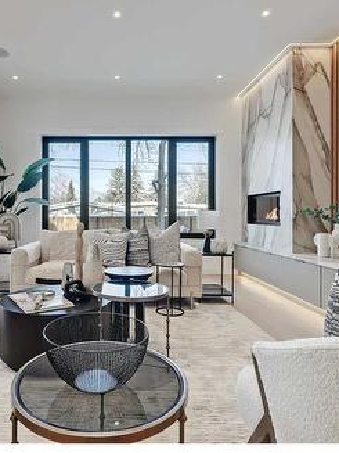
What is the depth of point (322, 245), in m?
3.727
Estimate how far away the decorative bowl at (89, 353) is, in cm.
116.4
